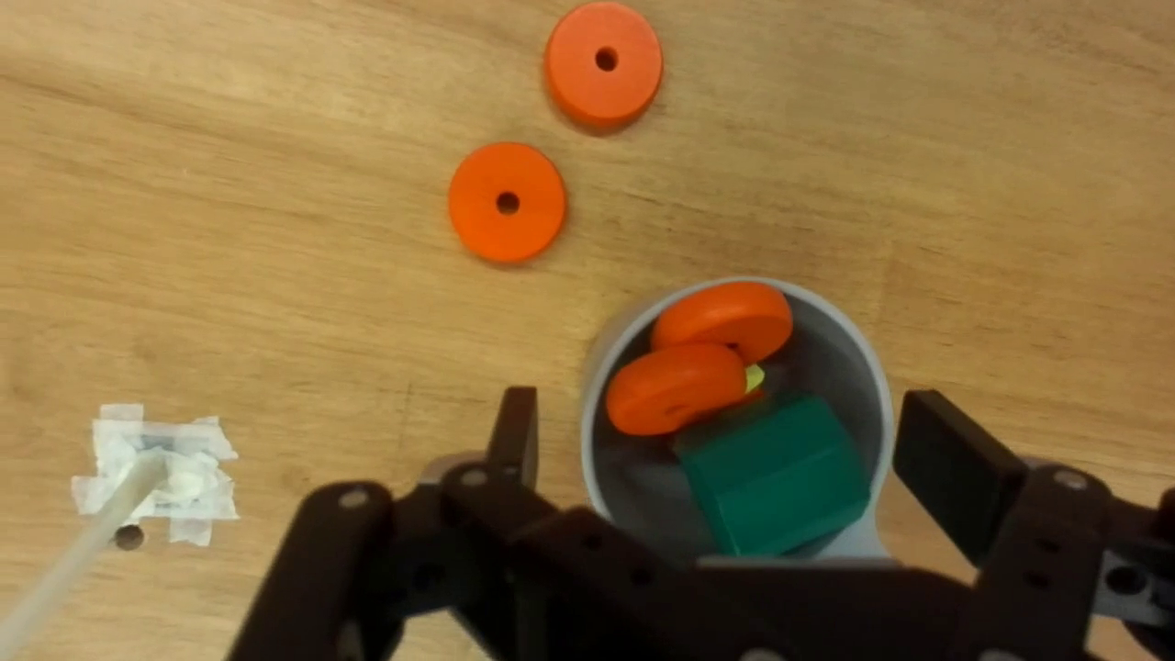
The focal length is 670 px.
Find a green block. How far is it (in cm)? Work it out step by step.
Pixel: (780, 482)
Edge pixels: (704, 516), (856, 448)
Apparent span = √((856 - 704)² + (516 - 448)²) = 167 px
Physical span ≈ 4.4 cm
Depth = focal length · physical span / apparent span = 670 · 4.4 / 167 = 17.7 cm
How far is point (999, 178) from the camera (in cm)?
24.2
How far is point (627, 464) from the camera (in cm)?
22.1
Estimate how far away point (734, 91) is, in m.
0.225
